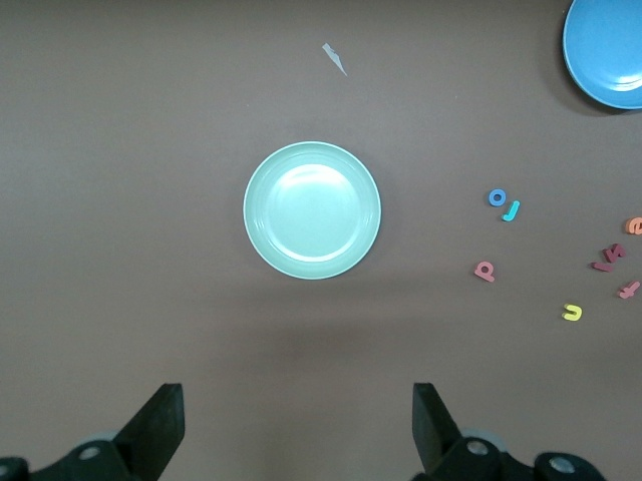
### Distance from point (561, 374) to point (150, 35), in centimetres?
80.3cm

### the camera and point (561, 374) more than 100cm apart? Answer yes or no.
no

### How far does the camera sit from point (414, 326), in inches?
23.6in

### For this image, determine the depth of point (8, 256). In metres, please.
0.601m

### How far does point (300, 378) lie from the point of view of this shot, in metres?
0.612m

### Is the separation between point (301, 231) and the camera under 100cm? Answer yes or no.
yes

